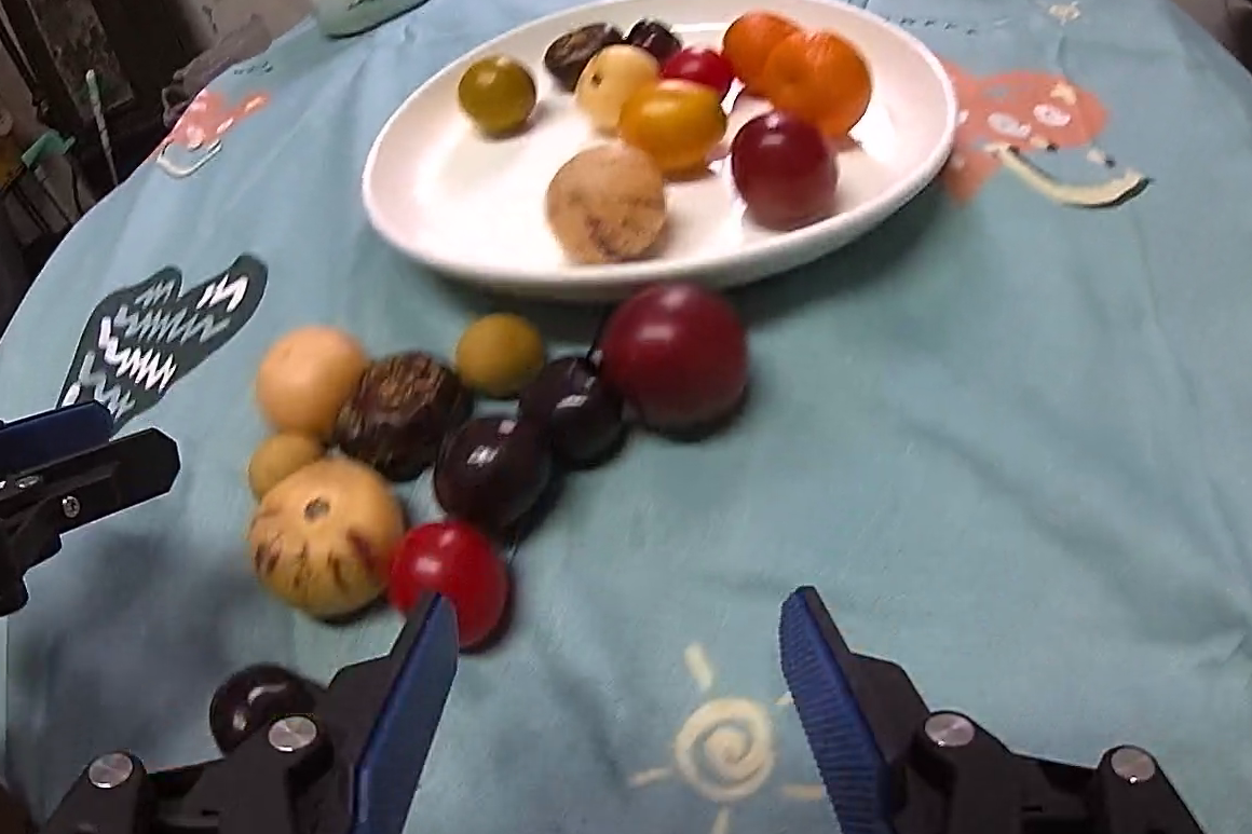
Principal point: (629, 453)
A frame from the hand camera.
Estimate where the big red plum is relative to the camera in 3D, returning x, y, z in cm with axes x forward, y left, z up.

(16.8, -1.3, 2.0)

